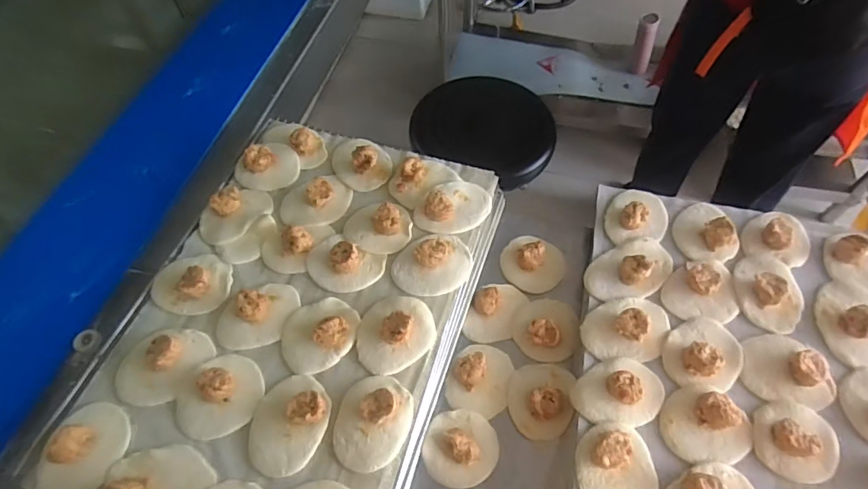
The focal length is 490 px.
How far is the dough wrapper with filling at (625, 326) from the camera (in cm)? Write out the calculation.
Endpoints: (580, 329), (670, 329)
True span ≈ 11.6 cm
Span in the image = 670 − 580 = 90 px
Distance = focal length × true span ÷ span in the image = 490 × 11.6 ÷ 90 = 63.2 cm
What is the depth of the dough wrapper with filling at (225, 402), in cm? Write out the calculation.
Endpoints: (176, 395), (264, 395)
True span ≈ 10.3 cm
Span in the image = 264 − 176 = 88 px
Distance = focal length × true span ÷ span in the image = 490 × 10.3 ÷ 88 = 57.4 cm
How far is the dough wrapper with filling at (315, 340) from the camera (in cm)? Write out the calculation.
Endpoints: (280, 336), (355, 336)
True span ≈ 9.3 cm
Span in the image = 355 − 280 = 75 px
Distance = focal length × true span ÷ span in the image = 490 × 9.3 ÷ 75 = 60.8 cm
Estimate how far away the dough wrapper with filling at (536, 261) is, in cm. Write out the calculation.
Endpoints: (499, 264), (566, 264)
True span ≈ 10.0 cm
Span in the image = 566 − 499 = 67 px
Distance = focal length × true span ÷ span in the image = 490 × 10.0 ÷ 67 = 73.1 cm
